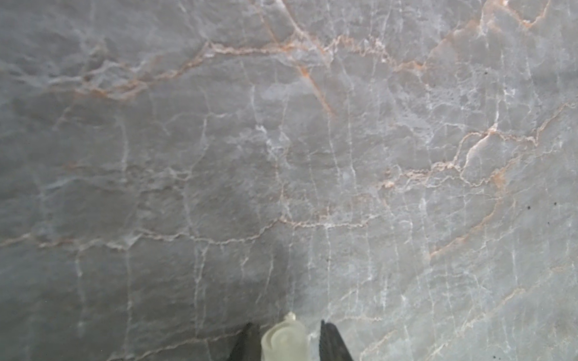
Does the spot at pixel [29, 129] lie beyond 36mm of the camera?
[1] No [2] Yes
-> 2
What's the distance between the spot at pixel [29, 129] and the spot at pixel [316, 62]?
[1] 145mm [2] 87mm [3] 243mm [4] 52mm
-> 2
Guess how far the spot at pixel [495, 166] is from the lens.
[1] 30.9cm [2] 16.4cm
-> 2
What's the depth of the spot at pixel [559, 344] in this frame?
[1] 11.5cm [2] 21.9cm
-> 2
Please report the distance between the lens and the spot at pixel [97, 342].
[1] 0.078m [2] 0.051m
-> 1
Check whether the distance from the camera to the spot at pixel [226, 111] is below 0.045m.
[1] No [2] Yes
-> 1
